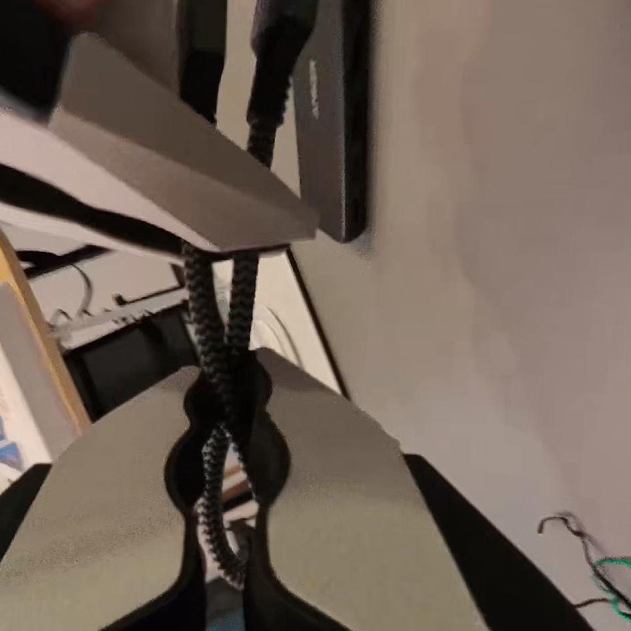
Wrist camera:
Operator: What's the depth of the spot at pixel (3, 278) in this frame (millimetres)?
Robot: about 311 millimetres
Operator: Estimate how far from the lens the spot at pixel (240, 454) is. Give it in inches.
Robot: about 5 inches
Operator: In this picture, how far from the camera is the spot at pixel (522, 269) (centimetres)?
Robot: about 18 centimetres
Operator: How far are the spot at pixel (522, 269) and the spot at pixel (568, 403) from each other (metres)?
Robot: about 0.04 metres
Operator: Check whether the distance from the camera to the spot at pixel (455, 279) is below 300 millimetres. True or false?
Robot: true
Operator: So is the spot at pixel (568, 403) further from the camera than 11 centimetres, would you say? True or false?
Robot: true
